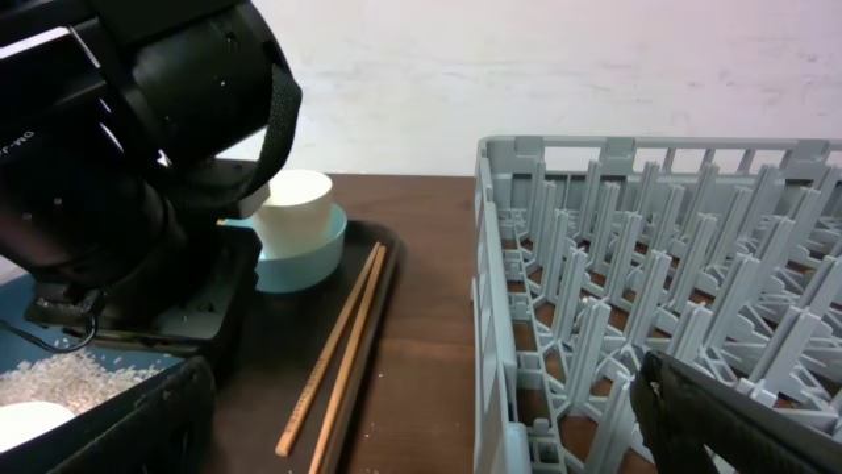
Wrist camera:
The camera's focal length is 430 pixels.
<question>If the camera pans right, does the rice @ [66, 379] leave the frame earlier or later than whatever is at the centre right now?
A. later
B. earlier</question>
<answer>B</answer>
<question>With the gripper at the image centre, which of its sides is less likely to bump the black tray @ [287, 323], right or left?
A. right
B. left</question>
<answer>A</answer>
